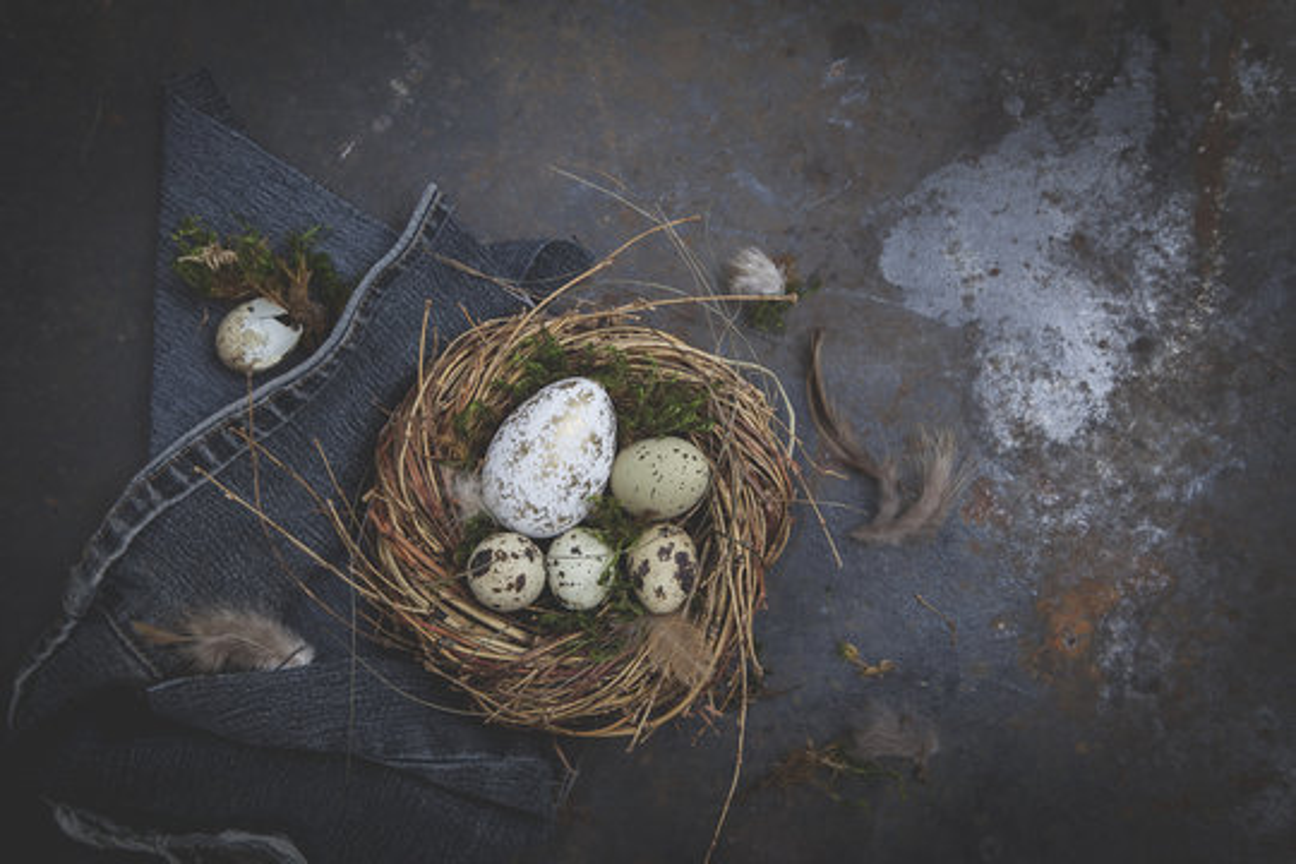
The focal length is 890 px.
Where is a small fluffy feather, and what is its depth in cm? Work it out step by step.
Pixel: (231, 642)
Endpoints: (135, 632), (313, 651)
Span in pixels = √((313 − 135)² + (651 − 632)²) = 179 px
Actual span ≈ 6.5 cm
Distance = focal length × actual span / span in pixels = 890 × 6.5 / 179 = 32.3 cm
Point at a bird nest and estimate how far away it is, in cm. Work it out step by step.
Pixel: (548, 637)
Endpoints: (495, 320), (654, 728)
Span in pixels = √((654 − 495)² + (728 − 320)²) = 438 px
Actual span ≈ 15.5 cm
Distance = focal length × actual span / span in pixels = 890 × 15.5 / 438 = 31.5 cm
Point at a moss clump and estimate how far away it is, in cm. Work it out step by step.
Pixel: (262, 272)
Endpoints: (171, 236), (346, 298)
Span in pixels = √((346 − 171)² + (298 − 236)²) = 186 px
Actual span ≈ 7.1 cm
Distance = focal length × actual span / span in pixels = 890 × 7.1 / 186 = 34.0 cm
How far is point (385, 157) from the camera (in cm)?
36.6
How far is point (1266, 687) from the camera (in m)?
0.37
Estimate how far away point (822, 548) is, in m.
0.37
